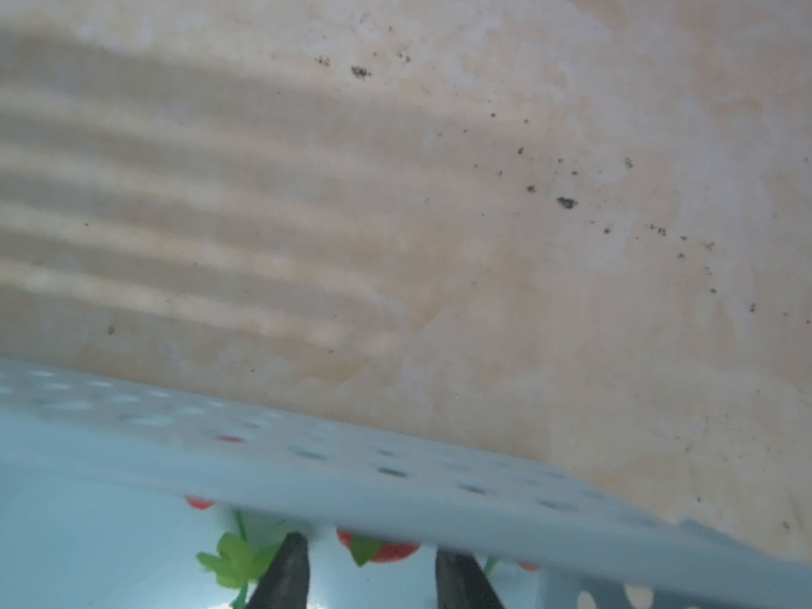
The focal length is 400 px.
Compared with the fingertips, the light blue basket at (16, 492) sits off to the side by 10.5 cm left.
The distance between the lens and the light blue basket at (16, 492) is 11.7 cm.
